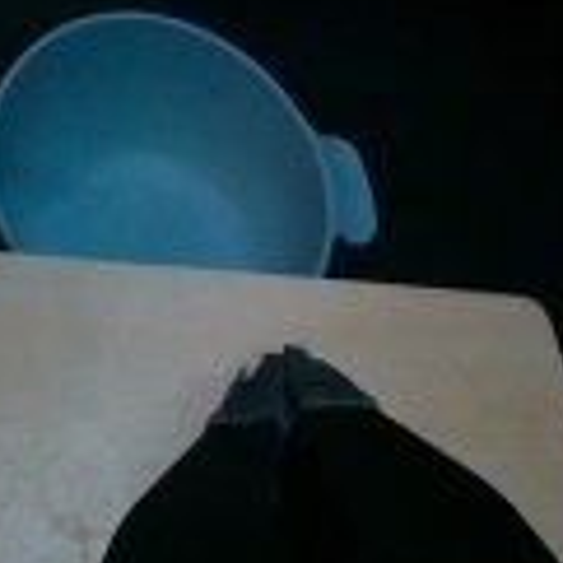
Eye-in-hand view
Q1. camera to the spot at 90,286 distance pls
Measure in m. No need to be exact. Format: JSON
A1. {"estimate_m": 0.13}

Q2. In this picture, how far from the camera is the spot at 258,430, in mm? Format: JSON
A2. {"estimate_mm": 109}

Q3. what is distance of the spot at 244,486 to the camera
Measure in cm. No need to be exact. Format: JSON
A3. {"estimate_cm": 9}

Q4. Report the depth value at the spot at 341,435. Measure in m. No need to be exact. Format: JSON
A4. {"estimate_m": 0.11}

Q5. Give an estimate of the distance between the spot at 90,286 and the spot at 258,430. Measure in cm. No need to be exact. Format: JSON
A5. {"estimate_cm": 4}

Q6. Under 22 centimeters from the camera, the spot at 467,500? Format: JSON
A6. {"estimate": true}

